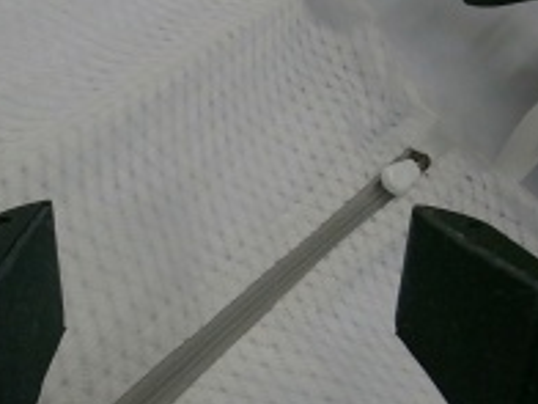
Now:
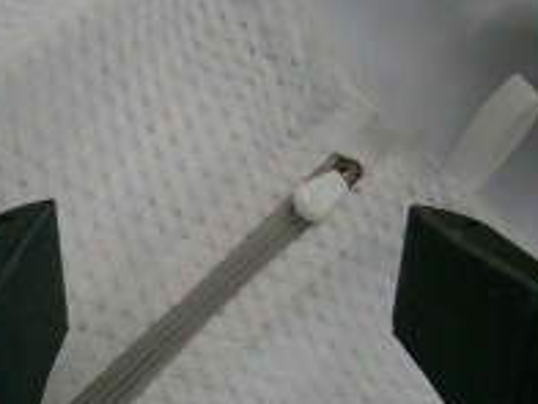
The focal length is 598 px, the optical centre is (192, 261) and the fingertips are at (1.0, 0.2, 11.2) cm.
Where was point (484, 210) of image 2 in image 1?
[526, 196]
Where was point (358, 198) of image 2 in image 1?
[428, 181]
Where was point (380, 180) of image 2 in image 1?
[444, 169]
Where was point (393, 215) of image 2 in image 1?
[455, 196]
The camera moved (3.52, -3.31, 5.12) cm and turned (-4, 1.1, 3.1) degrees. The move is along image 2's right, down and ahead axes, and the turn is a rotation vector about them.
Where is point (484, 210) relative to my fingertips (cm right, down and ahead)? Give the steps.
In image 1: (526, 196)
Lens distortion: small
With the camera's turn undone = (526, 196) rotated by (4, -1.1, -3.1) degrees = (510, 137)
Disparity in y = 137 - 210 = -73 px
Pixels from centre = 137 - 261 = -124 px
Depth = (focal length * move down - pixels from centre * move ahead) / disparity = (598 * (-3.31) - (-124) * 5.12) / (-73) = (-1979.38 - (-634.88)) / (-73) = -1344.5 / (-73) = 18.4 cm
Right of the camera = (x - centre x) * depth / focal length = (484 - 192) * 18.4 / 598 = 9.0 cm
Down from the camera = (y - centre y) * depth / focal length = (210 - 261) * 18.4 / 598 = -1.6 cm
Offset = (right, down, depth) - fingertips = (9.0, -1.6, 18.4) - (1.0, 0.2, 11.2) = (8.0, -1.8, 7.2) cm
Would the fingertips close on that exact spot? no
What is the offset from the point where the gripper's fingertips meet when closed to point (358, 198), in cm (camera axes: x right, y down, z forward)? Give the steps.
In image 1: (428, 181)
Lens distortion: small
With the camera's turn undone = (428, 181) rotated by (4, -1.1, -3.1) degrees = (412, 126)
Disparity in y = 126 - 198 = -72 px
Pixels from centre = 126 - 261 = -135 px
Depth = (focal length * move down - pixels from centre * move ahead) / disparity = (598 * (-3.31) - (-135) * 5.12) / (-72) = (-1979.38 - (-691.2)) / (-72) = -1288.18 / (-72) = 17.9 cm
Right of the camera = (x - centre x) * depth / focal length = (358 - 192) * 17.9 / 598 = 5.0 cm
Down from the camera = (y - centre y) * depth / focal length = (198 - 261) * 17.9 / 598 = -1.9 cm
Offset = (right, down, depth) - fingertips = (5.0, -1.9, 17.9) - (1.0, 0.2, 11.2) = (4.0, -2.1, 6.7) cm
Would the fingertips close on that exact spot? no
